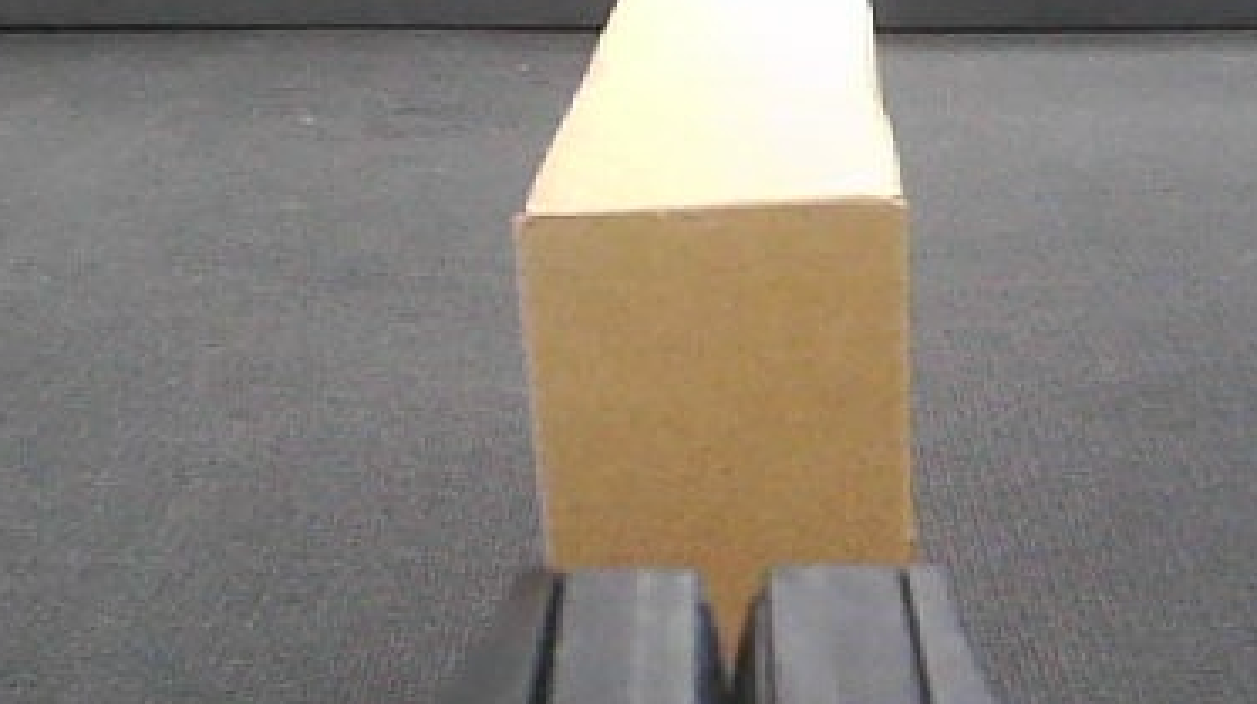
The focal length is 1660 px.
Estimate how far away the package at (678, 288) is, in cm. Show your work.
True size ≈ 5.4 cm
Edge pixels: (521, 296), (908, 277)
Size in pixels = √((908 − 521)² + (296 − 277)²) = 387 px
Distance from the camera = focal length × true size ÷ size in pixels = 1660 × 5.4 ÷ 387 = 23.2 cm
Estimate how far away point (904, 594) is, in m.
0.10
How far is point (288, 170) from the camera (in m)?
0.71
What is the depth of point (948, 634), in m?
0.10
